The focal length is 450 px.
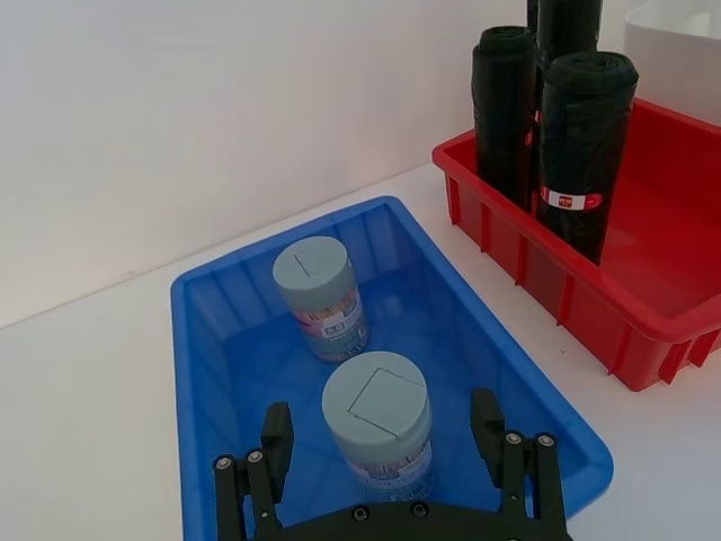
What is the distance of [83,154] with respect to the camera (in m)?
0.353

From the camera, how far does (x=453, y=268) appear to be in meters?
0.265

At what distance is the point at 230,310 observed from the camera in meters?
0.332

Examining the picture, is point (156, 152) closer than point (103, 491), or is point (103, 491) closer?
point (103, 491)

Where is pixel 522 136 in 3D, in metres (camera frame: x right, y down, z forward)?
(0.112, -0.089, 0.310)

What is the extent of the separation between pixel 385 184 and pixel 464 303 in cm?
25.2

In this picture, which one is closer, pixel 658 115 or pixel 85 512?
pixel 85 512

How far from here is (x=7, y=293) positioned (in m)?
0.393

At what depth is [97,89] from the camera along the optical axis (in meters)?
0.332

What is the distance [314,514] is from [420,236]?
0.582 feet

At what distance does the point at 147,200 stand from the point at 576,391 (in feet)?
1.214

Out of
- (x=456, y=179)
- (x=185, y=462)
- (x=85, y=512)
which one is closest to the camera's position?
(x=185, y=462)

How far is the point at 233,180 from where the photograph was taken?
1.356 feet

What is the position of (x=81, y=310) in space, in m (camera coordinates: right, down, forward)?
(-0.260, 0.043, 0.408)

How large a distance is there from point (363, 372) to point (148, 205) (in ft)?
0.957

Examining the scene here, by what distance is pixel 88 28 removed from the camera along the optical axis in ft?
1.014

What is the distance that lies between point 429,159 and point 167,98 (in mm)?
265

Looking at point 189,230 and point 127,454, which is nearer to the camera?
point 127,454

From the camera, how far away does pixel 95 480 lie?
0.930ft

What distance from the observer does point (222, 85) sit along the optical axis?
363mm

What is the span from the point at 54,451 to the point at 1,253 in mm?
180

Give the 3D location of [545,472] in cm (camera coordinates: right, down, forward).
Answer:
(5.9, 6.7, 14.2)

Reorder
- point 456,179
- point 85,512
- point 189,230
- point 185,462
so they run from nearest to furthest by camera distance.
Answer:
point 185,462, point 85,512, point 456,179, point 189,230
